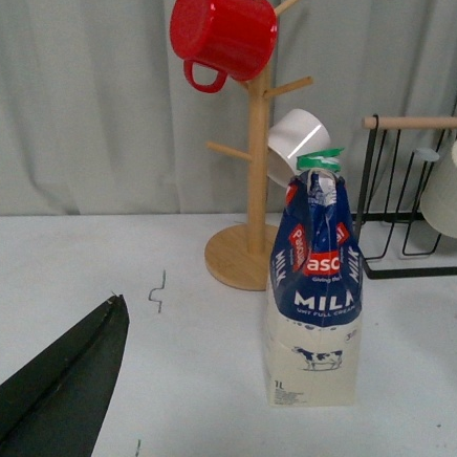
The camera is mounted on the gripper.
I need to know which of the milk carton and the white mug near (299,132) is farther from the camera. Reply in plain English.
Of the two, the milk carton and the white mug near (299,132), the farther is the white mug.
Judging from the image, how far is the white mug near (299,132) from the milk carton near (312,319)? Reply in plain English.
Measured in 3D, the distance from the white mug near (299,132) to the milk carton near (312,319) is 24.0 cm.
